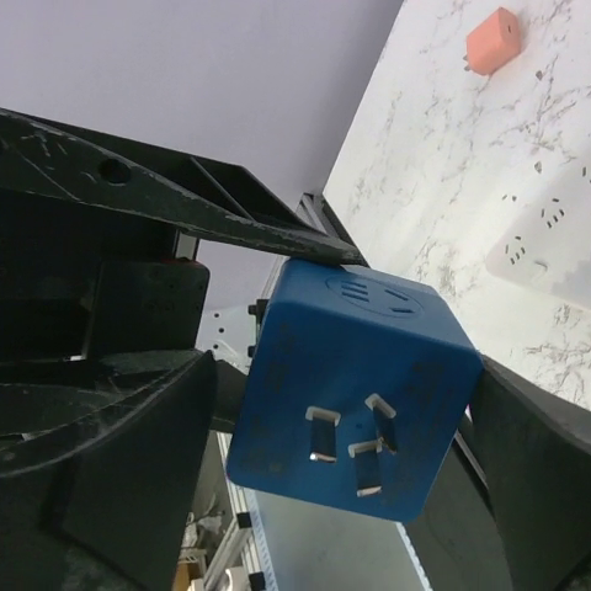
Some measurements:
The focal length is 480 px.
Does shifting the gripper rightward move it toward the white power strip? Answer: Yes
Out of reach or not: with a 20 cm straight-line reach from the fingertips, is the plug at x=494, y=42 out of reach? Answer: Yes
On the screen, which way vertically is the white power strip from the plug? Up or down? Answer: Down
